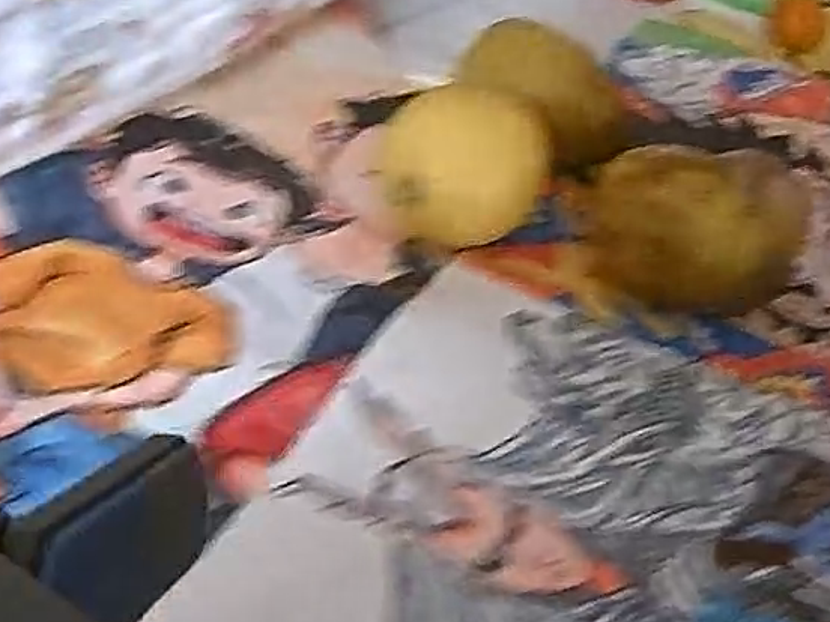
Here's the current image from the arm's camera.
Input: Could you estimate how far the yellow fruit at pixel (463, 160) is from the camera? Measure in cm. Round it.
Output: 36cm
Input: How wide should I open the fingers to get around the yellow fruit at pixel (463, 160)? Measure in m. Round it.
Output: 0.06m
